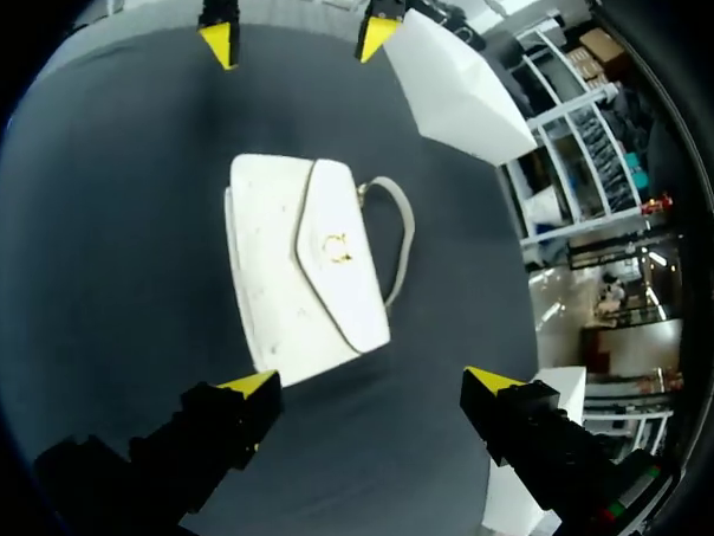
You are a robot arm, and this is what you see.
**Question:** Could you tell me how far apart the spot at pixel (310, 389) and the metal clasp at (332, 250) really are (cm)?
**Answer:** 14.9 centimetres

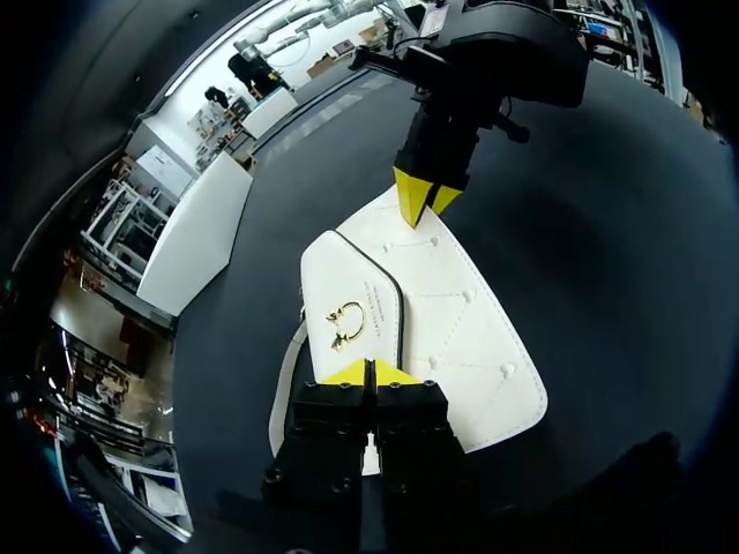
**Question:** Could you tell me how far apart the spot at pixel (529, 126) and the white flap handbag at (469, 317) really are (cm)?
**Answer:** 30.8 centimetres

